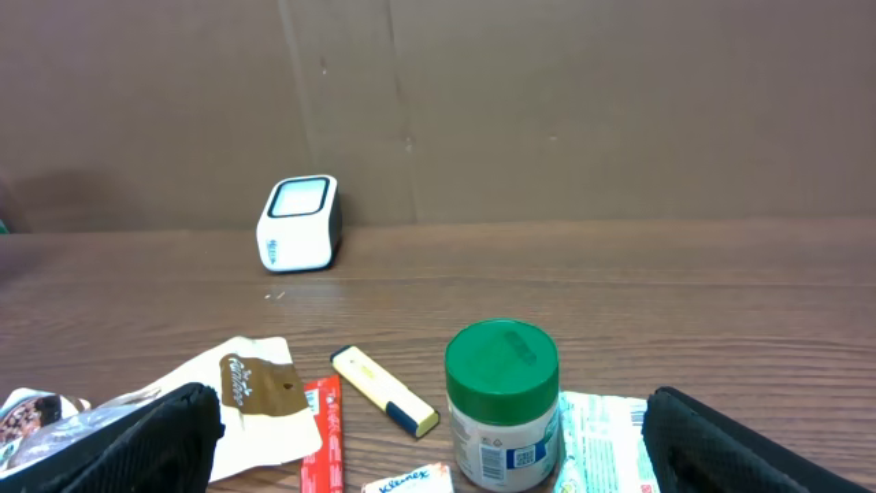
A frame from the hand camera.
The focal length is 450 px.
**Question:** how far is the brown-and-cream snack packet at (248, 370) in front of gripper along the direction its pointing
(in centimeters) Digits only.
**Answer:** 20.5

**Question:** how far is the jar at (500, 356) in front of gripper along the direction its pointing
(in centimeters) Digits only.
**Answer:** 13.1

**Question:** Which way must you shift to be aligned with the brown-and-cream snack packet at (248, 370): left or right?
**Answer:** left

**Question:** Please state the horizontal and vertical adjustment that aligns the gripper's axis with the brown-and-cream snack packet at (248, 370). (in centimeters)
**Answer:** 14.9 left and 16.5 down

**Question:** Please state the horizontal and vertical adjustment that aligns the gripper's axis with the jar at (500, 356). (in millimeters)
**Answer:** 37 right and 91 down

